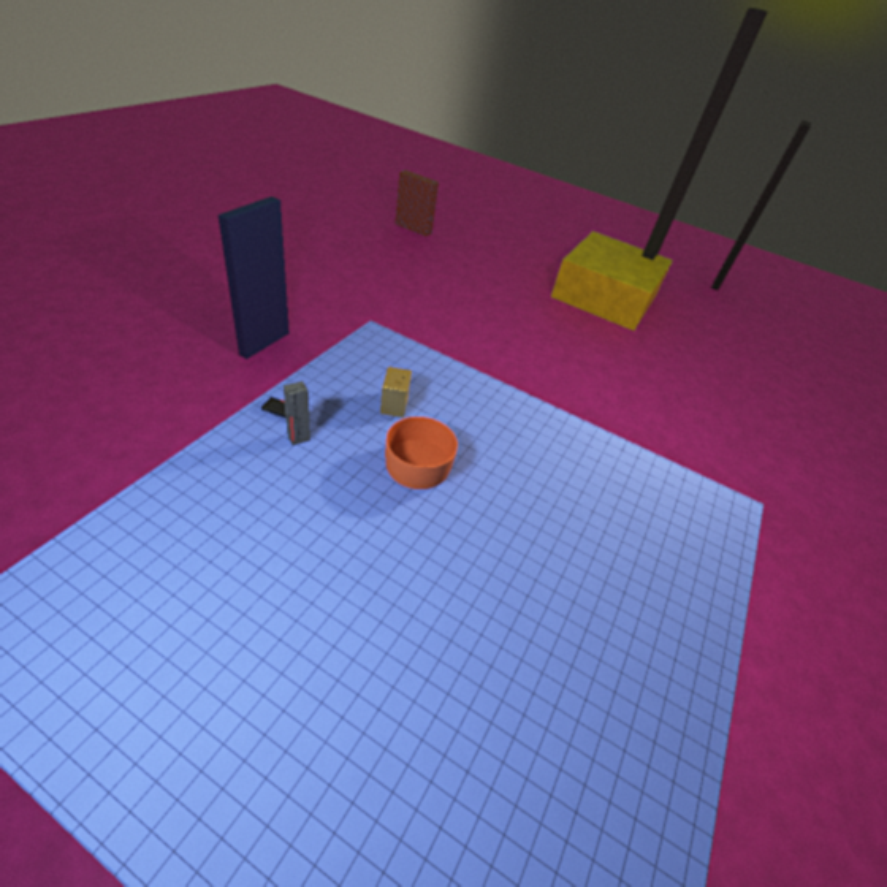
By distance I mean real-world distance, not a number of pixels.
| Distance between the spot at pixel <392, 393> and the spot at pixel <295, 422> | 17 cm |
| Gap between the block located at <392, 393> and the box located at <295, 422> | 14 cm |
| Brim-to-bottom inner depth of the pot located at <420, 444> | 5 cm |
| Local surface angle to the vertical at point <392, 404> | 0 degrees |
